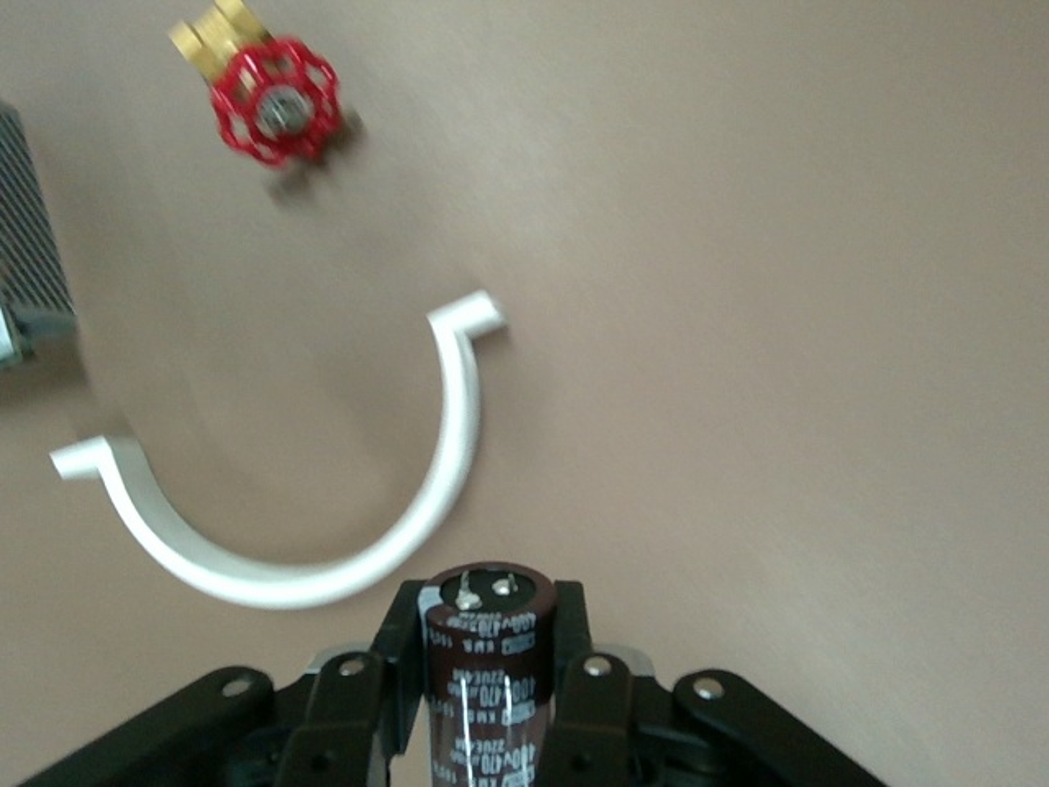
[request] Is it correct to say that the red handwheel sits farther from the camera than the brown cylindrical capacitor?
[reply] Yes
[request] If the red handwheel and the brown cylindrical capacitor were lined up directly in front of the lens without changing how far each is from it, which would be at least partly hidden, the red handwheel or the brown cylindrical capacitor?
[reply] The red handwheel
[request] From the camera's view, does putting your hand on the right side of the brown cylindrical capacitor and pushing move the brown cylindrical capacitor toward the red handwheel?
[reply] Yes
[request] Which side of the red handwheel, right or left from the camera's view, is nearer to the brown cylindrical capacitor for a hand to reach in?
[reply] Right
